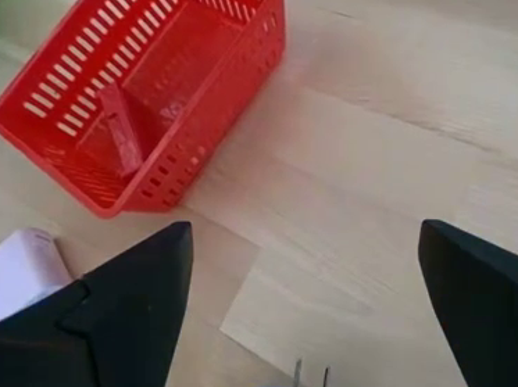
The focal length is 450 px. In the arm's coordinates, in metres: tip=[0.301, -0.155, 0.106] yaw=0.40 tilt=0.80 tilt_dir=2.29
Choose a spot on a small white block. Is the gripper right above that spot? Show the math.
Small white block: pixel (22, 272)
Going straight down, the gripper lands at: (368, 293)
Gap right in the image ≈ -0.180 m
Gap up in the image ≈ 0.013 m
Image right, in the arm's axes = (cos(yaw), sin(yaw)) = (cos(0.40), sin(0.40)) = (0.921, 0.389)
Image up, in the arm's axes = (-sin(yaw), cos(yaw)) = (-0.389, 0.921)
Move = gap right × image right + gap up × image up = -0.180 × (0.921, 0.389) + 0.013 × (-0.389, 0.921) = (-0.171, -0.058) m
New position = tip + move = (0.301, -0.155) + (-0.171, -0.058) = (0.130, -0.213) m
Length of the move = √((-0.171)² + (-0.058)²) = 0.181 m
Lined up (within 0.02 m)? 0.181 ≥ 0.02, so no
